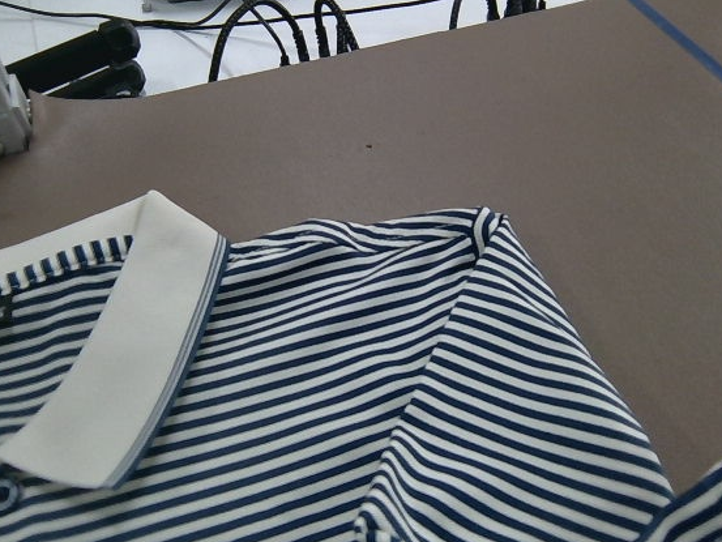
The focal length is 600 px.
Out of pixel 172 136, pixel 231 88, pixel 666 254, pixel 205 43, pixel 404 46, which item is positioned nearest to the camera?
pixel 666 254

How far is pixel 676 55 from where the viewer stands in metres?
0.364

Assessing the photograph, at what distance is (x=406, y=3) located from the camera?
582 mm

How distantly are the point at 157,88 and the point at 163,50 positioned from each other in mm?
54

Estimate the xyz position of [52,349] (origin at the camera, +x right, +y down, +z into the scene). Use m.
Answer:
(-0.117, 0.030, 0.226)

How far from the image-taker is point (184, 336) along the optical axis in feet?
0.730

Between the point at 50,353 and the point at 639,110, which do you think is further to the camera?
the point at 639,110

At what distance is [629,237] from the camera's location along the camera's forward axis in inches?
10.86

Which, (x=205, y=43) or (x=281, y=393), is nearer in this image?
(x=281, y=393)

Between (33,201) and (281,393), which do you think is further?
(33,201)

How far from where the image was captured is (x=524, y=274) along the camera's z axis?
246 mm

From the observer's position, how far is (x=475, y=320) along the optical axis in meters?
0.233

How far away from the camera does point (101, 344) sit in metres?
0.222

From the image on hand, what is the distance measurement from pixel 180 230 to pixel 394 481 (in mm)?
131

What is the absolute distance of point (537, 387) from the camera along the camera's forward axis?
0.710ft

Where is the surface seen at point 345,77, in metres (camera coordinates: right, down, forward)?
(-0.009, -0.109, 0.339)

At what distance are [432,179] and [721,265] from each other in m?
0.132

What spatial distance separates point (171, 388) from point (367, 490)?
76 mm

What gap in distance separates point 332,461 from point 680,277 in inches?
6.69

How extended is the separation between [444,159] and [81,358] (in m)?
0.188

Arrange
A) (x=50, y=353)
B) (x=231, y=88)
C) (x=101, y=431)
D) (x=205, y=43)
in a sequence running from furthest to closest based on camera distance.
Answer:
(x=205, y=43)
(x=231, y=88)
(x=50, y=353)
(x=101, y=431)

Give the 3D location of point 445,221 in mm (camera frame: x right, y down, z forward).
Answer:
(37, -22, 264)

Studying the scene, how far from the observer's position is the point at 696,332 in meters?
0.247
